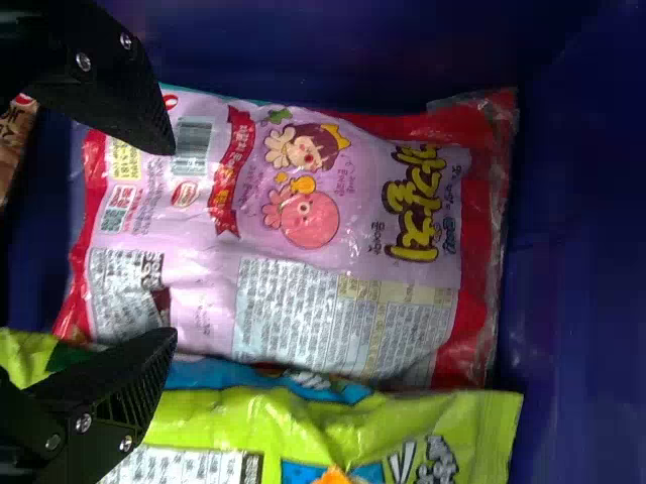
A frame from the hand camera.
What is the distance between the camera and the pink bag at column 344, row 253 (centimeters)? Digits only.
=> 18.0
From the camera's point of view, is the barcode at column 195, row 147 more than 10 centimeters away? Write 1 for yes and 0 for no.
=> 1
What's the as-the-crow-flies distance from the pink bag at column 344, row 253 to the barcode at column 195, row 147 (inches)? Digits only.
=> 3.4
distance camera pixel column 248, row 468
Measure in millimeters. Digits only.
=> 161
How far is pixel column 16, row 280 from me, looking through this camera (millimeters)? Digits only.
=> 241
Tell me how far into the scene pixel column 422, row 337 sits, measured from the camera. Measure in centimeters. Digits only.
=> 18.9
